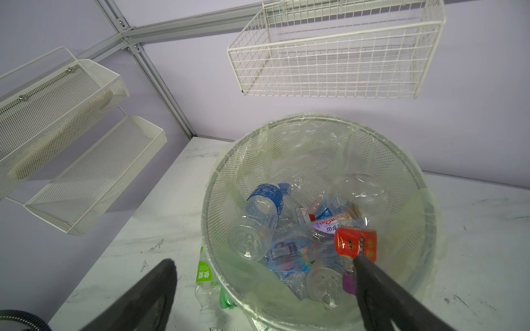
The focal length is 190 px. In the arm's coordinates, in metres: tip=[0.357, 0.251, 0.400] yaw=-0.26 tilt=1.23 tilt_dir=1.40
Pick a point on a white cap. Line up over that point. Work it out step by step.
White cap: pixel (207, 315)
Spot straight below the gripper: (292, 303)
Error right in the picture ≈ -0.223 m
Error up in the picture ≈ 0.020 m, after correcting for the viewing angle (in raw pixels, the point is below the landing spot)
Picture right, in the arm's axes = (cos(yaw), sin(yaw)) = (cos(-0.26), sin(-0.26)) = (0.966, -0.257)
Picture up, in the arm's axes = (-sin(yaw), cos(yaw)) = (0.257, 0.966)
Move = error right × picture right + error up × picture up = -0.223 × (0.966, -0.257) + 0.020 × (0.257, 0.966) = (-0.210, 0.077) m
Target = tip + move = (0.357, 0.251) + (-0.210, 0.077) = (0.147, 0.328) m
Distance to move = √((-0.210)² + 0.077²) = 0.224 m
Already lined up (within 0.02 m)? 0.224 ≥ 0.02, so no
